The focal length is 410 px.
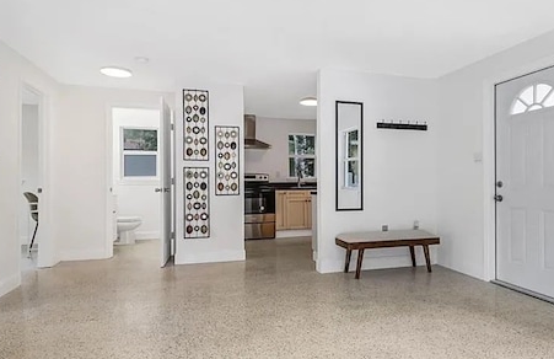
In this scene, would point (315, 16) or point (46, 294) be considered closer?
point (315, 16)

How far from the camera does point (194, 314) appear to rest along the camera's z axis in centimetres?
322

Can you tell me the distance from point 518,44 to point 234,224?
12.4ft

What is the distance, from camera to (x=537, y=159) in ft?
11.3

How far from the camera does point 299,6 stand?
2.90 m

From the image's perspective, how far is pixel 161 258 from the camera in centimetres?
502

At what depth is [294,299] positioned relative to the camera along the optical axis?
3.53 meters

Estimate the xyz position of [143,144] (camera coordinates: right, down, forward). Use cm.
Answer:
(-237, -62, 757)

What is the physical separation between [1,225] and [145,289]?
1.37 m

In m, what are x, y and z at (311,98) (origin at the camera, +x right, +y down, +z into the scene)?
(0.53, -1.21, 6.09)

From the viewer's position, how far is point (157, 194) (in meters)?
7.51

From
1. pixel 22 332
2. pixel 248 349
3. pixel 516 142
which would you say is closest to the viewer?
pixel 248 349

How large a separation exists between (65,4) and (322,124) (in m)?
2.55

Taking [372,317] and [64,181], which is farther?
[64,181]

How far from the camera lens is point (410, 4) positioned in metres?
2.79

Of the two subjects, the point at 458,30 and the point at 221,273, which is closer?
the point at 458,30

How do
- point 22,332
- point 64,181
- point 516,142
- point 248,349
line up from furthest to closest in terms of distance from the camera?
point 64,181
point 516,142
point 22,332
point 248,349

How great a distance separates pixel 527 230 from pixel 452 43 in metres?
1.86

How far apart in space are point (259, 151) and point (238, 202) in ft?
9.38

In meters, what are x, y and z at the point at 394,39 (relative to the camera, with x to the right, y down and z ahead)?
(1.05, -1.23, 3.53)

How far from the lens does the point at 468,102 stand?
14.0 ft

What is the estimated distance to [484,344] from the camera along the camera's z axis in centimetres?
242

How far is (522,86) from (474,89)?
1.95 ft
